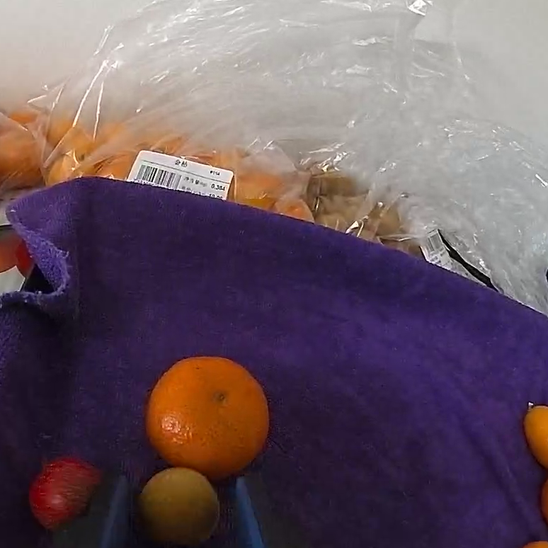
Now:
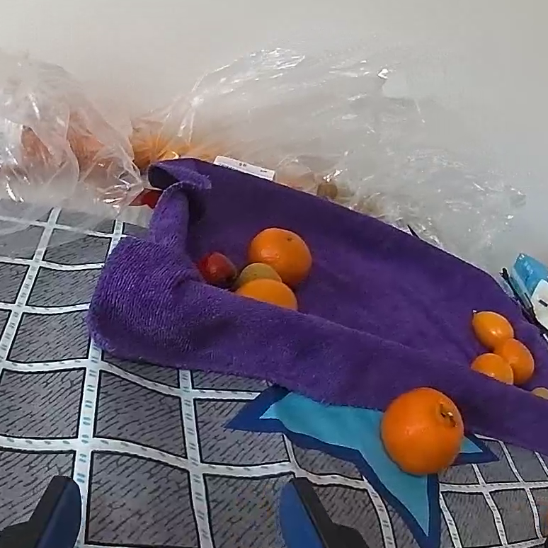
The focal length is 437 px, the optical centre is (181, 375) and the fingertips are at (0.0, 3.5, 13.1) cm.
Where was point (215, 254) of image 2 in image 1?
[63, 465]
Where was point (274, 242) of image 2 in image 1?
[190, 406]
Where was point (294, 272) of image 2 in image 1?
[225, 464]
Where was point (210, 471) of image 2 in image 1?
out of view
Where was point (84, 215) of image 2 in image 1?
out of view
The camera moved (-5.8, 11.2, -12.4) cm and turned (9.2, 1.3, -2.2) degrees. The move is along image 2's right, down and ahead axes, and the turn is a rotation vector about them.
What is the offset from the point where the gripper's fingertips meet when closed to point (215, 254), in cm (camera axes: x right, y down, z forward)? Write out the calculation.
In image 1: (63, 465)
Lens distortion: small
Without the rotation = (63, 465) rotated by (-9.2, -1.3, 2.2) degrees = (41, 537)
Shift in y = 537 − 254 = 283 px
Pixels from centre = 537 − 375 = 162 px
Depth = (focal length × move down − pixels from centre × move ahead) / shift = (437 × 11.2 − 162 × (-12.4)) / 283 = (4894.4 − (-2008.8)) / 283 = 6903.2 / 283 = 24.4 cm
Right of the camera ≈ 2.0 cm
Down from the camera ≈ -7.0 cm
From the fingertips = (right, down, depth) − fingertips = (2.0, -7.0, 24.4) − (0.0, 3.5, 13.1) = (2.0, -10.5, 11.3) cm
Would closing now pinch that exact spot? no
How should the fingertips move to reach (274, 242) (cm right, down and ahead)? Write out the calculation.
In image 1: (190, 406)
Lens distortion: small
Without the rotation = (190, 406) rotated by (-9.2, -1.3, 2.2) degrees = (178, 478)
Shift in y = 478 − 242 = 236 px
Pixels from centre = 478 − 375 = 103 px
Depth = (focal length × move down − pixels from centre × move ahead) / shift = (437 × 11.2 − 103 × (-12.4)) / 236 = (4894.4 − (-1277.2)) / 236 = 6171.6 / 236 = 26.2 cm
Right of the camera ≈ 5.8 cm
Down from the camera ≈ -8.3 cm
From the fingertips = (right, down, depth) − fingertips = (5.8, -8.3, 26.2) − (0.0, 3.5, 13.1) = (5.8, -11.8, 13.1) cm
Would closing now pinch that exact spot? no
